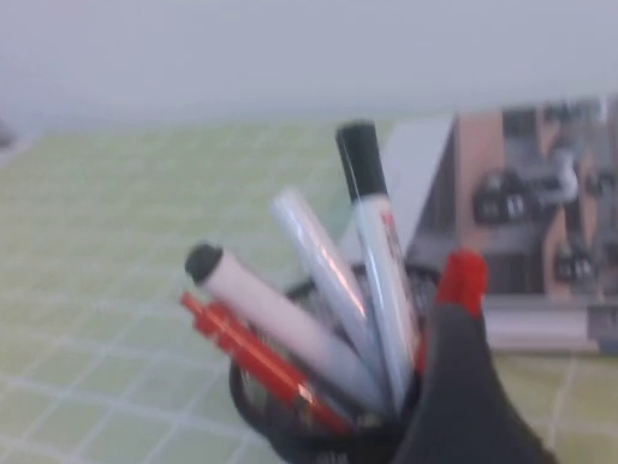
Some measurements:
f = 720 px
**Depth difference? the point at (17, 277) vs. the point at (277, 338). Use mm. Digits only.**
351

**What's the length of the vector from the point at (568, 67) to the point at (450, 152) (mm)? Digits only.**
117

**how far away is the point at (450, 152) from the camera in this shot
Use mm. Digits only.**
523

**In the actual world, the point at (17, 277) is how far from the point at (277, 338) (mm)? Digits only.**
419

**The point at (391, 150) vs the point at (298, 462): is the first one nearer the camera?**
no

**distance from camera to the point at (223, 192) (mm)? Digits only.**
619

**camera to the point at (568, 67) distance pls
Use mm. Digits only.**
549

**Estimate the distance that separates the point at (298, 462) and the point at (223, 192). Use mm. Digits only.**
416

